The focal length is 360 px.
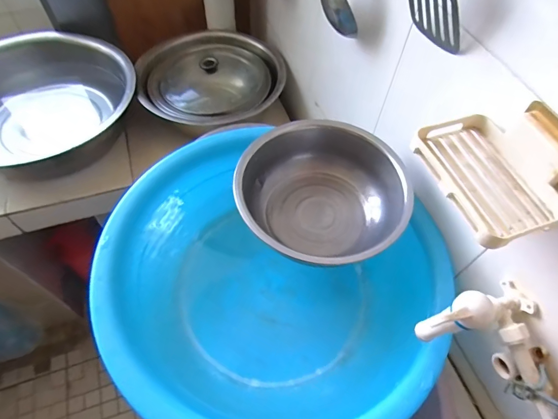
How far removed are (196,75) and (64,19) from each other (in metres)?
0.37

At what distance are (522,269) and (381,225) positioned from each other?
163 millimetres

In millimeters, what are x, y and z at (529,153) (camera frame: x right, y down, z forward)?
(225, -50, 320)

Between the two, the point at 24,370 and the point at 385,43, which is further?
the point at 24,370

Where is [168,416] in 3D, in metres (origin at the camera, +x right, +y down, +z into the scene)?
(-0.112, 0.209, 0.367)

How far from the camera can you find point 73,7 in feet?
3.05

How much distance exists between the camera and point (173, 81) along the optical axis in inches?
34.61

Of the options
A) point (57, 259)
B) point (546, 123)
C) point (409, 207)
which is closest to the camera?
point (546, 123)

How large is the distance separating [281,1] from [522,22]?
0.64 meters

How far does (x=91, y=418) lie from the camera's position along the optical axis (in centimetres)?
115.8

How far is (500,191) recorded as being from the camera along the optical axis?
323 millimetres

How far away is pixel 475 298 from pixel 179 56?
2.737 ft

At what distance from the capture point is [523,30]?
0.31 meters

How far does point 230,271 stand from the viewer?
1.795 ft

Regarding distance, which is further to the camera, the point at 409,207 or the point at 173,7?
the point at 173,7

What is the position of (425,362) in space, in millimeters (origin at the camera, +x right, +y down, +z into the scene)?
(160, 168, 391)

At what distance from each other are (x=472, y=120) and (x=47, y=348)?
4.840 feet

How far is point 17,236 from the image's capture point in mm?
815

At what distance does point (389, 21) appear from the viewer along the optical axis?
0.47m

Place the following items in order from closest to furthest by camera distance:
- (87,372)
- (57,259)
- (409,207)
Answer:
(409,207)
(57,259)
(87,372)

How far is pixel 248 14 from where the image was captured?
105.9cm

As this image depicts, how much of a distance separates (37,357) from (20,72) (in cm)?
96.5
